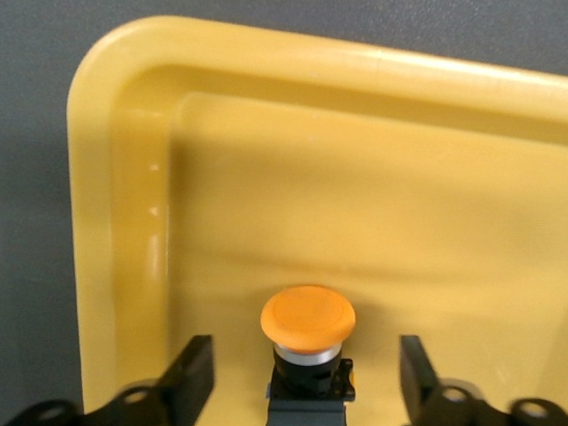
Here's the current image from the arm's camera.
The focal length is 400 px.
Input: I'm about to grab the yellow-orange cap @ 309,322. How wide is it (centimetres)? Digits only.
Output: 3.8
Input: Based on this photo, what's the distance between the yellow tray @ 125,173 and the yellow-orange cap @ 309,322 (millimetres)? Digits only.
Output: 88
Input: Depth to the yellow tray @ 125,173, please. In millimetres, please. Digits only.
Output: 143
